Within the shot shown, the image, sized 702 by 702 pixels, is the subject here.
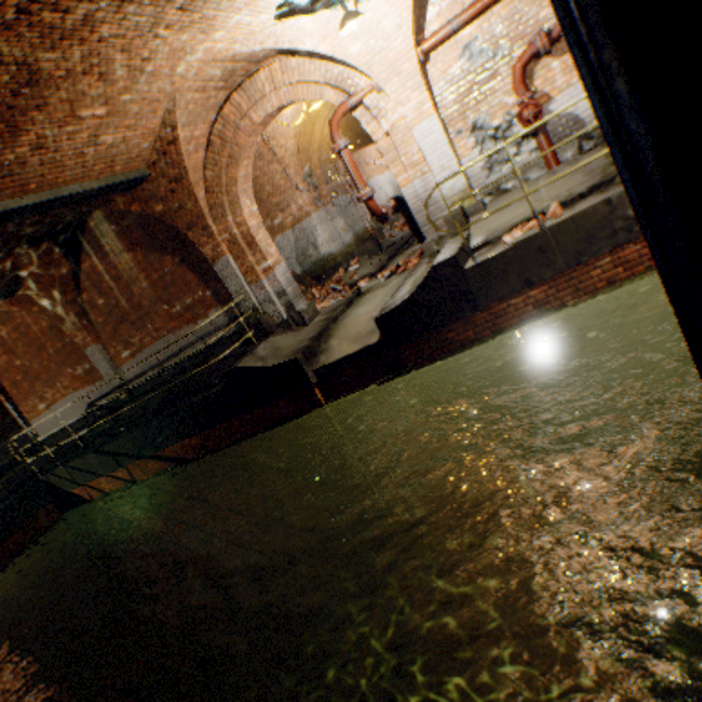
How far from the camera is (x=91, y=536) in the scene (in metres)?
15.1

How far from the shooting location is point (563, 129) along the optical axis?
10.8 meters

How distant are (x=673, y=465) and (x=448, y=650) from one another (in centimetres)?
461

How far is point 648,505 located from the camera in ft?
31.9

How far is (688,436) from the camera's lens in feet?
31.8

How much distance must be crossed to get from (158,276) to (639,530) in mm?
11167

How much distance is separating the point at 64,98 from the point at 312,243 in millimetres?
10865

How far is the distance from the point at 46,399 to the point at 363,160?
48.2ft

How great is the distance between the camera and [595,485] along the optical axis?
402 inches

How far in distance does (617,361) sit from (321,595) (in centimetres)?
714

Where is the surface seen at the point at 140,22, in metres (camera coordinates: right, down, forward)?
(-2.45, -3.70, 6.94)

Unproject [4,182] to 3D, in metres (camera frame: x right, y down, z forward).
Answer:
(-4.91, -2.36, 7.98)

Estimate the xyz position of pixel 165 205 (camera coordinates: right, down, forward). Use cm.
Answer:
(-402, -304, 1254)

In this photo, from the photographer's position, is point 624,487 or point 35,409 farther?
point 35,409

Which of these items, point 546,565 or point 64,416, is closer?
point 546,565

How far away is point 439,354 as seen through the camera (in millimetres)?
10311

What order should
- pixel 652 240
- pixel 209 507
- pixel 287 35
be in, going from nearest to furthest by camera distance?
1. pixel 652 240
2. pixel 287 35
3. pixel 209 507

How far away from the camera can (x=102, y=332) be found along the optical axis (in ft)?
49.5

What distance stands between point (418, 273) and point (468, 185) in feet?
5.75

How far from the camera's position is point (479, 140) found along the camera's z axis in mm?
11137

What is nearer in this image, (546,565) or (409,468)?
(546,565)

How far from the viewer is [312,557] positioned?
12672mm

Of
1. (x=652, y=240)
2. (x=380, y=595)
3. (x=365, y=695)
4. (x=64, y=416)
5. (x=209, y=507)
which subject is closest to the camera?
(x=652, y=240)
